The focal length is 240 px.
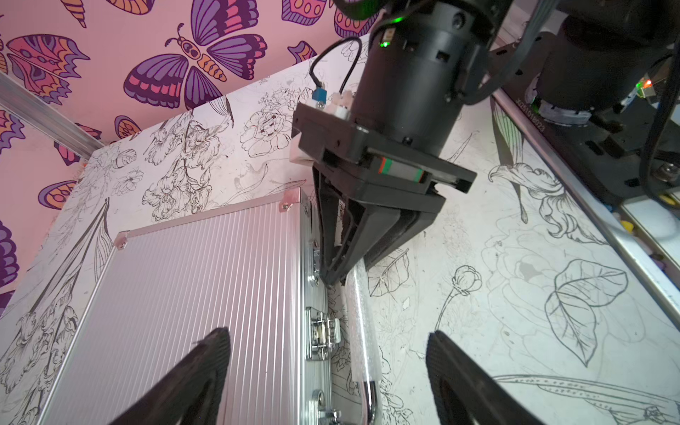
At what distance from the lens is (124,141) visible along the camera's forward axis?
49.4 centimetres

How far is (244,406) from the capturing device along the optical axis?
133 millimetres

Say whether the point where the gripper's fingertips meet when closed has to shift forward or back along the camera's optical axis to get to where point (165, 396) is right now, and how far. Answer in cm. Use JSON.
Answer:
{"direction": "back", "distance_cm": 3.2}

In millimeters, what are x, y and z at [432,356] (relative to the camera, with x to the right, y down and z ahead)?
(41, 54, 93)

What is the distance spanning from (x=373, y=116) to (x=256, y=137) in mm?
281

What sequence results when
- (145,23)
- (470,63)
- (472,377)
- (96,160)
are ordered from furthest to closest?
(96,160), (145,23), (470,63), (472,377)

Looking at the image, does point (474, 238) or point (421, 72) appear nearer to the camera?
point (421, 72)

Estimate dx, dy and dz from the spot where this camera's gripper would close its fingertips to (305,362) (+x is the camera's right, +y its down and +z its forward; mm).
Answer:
(-14, 34, 43)

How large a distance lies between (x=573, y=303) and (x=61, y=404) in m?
0.365

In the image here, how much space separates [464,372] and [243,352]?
12.6 cm

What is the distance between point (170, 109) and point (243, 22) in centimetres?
24.2

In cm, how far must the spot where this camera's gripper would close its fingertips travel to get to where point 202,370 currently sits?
4.5

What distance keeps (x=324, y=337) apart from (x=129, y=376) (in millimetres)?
138

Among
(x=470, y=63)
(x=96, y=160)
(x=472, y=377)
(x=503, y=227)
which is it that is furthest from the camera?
(x=96, y=160)

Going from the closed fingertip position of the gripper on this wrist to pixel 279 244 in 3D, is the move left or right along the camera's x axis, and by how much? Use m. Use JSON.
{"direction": "left", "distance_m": 0.037}

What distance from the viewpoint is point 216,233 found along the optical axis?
20.3cm

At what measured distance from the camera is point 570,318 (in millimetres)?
158

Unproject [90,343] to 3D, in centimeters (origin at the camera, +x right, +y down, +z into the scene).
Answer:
(-18.9, 10.1, 18.9)

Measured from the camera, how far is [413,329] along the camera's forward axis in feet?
0.595

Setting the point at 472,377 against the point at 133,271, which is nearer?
the point at 472,377

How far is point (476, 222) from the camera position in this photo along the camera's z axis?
0.671ft

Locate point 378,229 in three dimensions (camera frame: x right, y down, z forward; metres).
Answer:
(0.027, 0.011, 0.129)

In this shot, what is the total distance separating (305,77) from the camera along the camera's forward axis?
39.6 centimetres

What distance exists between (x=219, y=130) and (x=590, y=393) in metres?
0.483

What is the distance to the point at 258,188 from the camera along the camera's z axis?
1.001 feet

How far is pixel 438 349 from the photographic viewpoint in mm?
88
